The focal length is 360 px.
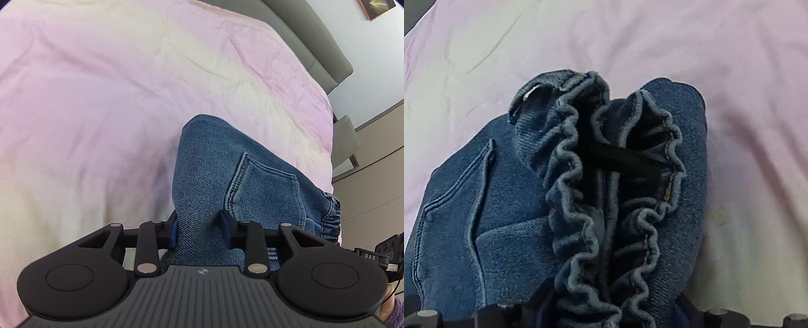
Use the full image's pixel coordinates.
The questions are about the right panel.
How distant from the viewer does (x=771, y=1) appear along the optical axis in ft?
0.740

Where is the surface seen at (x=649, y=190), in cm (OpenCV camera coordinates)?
(1.6, 1.0, 13.1)

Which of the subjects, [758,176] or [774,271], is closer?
[774,271]

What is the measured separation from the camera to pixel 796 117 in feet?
0.623

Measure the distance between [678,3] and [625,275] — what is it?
9.72 inches

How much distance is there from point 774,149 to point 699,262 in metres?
0.079

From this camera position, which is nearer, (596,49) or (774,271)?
(774,271)

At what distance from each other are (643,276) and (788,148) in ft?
0.411

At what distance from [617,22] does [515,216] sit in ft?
0.773

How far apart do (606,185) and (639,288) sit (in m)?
0.038

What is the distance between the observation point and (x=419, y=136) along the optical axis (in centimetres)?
57.3

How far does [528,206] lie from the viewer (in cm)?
15.3

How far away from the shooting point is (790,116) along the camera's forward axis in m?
0.193

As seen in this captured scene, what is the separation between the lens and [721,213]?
0.202m

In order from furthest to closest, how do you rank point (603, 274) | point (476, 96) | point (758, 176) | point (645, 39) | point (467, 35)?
point (467, 35) → point (476, 96) → point (645, 39) → point (758, 176) → point (603, 274)

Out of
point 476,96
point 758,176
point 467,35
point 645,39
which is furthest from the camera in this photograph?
point 467,35

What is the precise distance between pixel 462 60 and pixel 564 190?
1.695 feet

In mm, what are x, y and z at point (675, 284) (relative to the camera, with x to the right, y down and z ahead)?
(24, 41, 118)

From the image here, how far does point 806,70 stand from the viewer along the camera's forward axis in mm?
193

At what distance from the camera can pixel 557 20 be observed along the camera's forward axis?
392 mm

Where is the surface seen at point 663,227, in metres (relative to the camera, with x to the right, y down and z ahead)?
(0.021, 0.023, 0.128)

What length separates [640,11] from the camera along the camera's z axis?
0.309 meters

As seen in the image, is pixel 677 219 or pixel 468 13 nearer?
pixel 677 219
